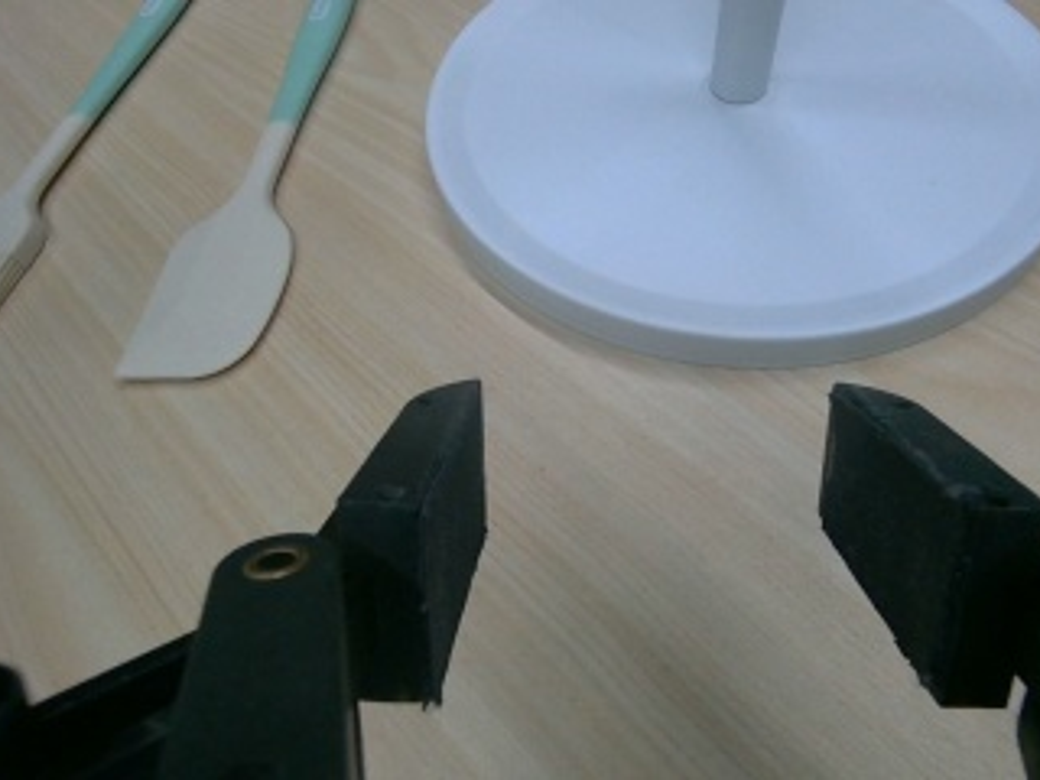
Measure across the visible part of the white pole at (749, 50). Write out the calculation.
Actual size ≈ 1.7 cm
Opposite edges: (717, 44), (771, 54)
Size in pixels = √((771 - 717)² + (54 - 44)²) = 55 px
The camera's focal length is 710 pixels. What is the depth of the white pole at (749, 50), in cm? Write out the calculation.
Depth = focal length × actual size / size in pixels = 710 × 1.7 / 55 = 21.9 cm
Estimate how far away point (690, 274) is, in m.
0.193
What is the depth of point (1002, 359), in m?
0.185
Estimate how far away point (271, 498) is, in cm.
17.6
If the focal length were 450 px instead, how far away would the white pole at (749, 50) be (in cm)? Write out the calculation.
Depth = focal length × actual size / size in pixels = 450 × 1.7 / 55 = 13.9 cm
